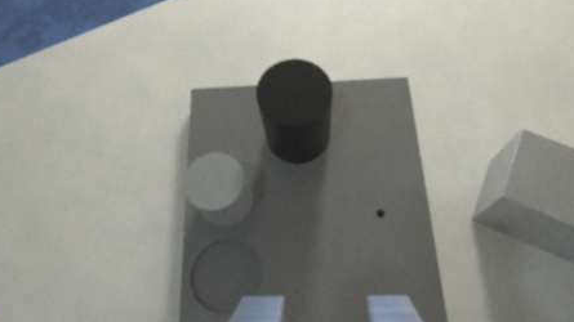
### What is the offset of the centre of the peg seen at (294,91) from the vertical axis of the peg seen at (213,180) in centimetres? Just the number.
6.7

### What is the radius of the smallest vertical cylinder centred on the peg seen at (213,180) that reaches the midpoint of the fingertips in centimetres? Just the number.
10.6

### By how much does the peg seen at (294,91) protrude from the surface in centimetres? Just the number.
6.1

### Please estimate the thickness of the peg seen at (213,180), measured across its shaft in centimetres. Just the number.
3.5

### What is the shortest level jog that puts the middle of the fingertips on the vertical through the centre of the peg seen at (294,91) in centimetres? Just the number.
13.5

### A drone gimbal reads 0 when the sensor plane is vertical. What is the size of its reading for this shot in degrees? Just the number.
69

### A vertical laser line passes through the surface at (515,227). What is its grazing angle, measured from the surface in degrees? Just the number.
0

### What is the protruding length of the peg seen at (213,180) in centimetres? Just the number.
4.1

